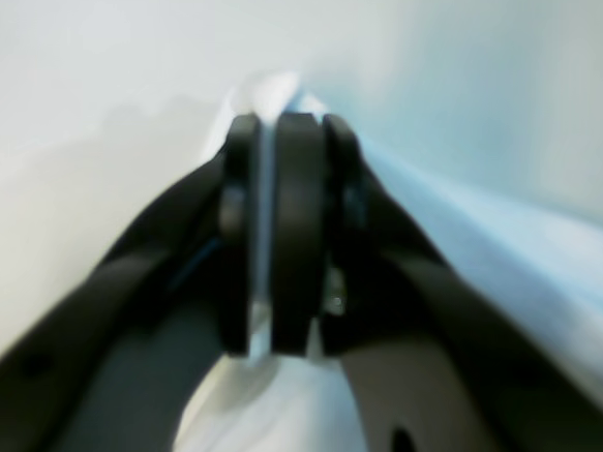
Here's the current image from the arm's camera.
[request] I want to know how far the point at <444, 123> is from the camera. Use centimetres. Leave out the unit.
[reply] 17.8
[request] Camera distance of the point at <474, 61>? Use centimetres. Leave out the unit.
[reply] 18.0
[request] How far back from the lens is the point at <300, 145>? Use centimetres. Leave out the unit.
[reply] 10.1
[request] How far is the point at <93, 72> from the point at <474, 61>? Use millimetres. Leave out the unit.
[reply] 119
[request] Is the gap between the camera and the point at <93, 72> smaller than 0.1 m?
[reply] no
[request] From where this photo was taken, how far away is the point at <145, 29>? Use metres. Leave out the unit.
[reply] 0.163
